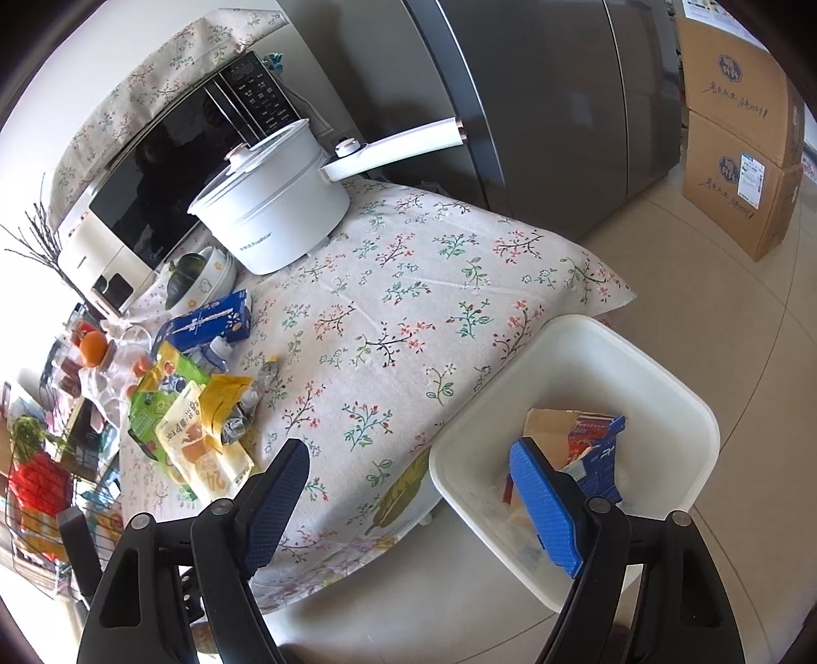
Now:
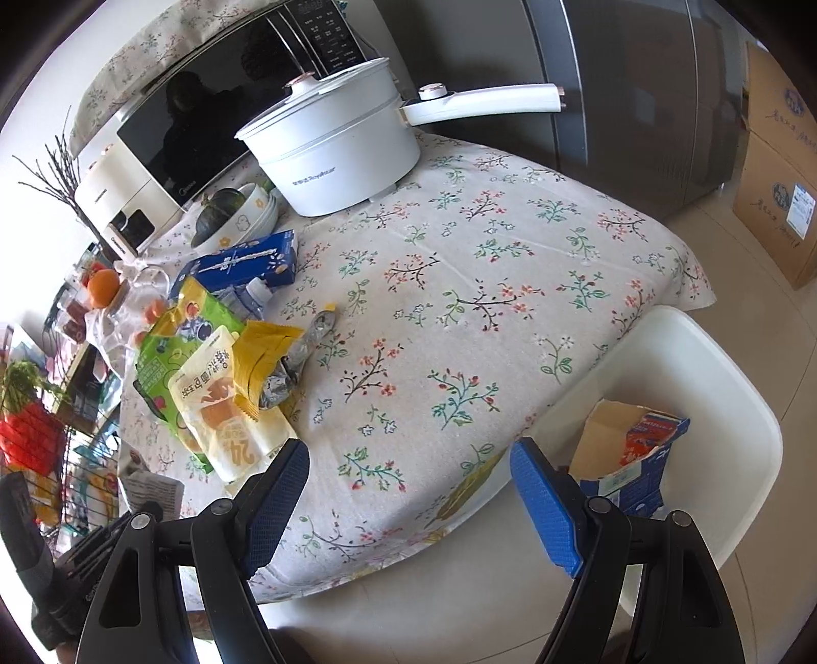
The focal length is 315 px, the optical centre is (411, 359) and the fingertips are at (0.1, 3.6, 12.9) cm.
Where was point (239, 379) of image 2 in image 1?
[205, 423]
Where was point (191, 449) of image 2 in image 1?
[179, 482]
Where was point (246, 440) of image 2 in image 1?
[218, 470]
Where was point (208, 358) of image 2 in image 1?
[184, 407]
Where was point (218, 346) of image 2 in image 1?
[191, 397]
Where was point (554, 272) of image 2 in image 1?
[446, 306]
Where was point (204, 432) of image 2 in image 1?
[186, 466]
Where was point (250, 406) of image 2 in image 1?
[216, 443]
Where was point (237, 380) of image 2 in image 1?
[204, 424]
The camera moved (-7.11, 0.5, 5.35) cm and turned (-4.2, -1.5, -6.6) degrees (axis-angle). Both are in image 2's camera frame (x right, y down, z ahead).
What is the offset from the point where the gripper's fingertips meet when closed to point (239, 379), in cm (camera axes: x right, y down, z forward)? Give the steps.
In image 1: (205, 423)
Lens distortion: too large to triangulate
Estimated depth: about 21.8 cm
Right of the camera: about -13.3 cm
Down from the camera: about 1.5 cm
Offset = (right, down, depth) - fingertips = (-13.3, 1.5, 21.8) - (0.1, 3.6, 12.9) = (-13.4, -2.1, 8.9) cm
If I closed now, would that point be between the fingertips? no
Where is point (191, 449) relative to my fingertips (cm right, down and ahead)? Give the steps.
In image 1: (179, 482)
Lens distortion: too large to triangulate
Estimated depth: about 25.0 cm
Right of the camera: about -22.0 cm
Down from the camera: about 9.0 cm
Offset = (right, down, depth) - fingertips = (-22.0, 9.0, 25.0) - (0.1, 3.6, 12.9) = (-22.1, 5.4, 12.1) cm
If I closed now, would that point be between the fingertips? no
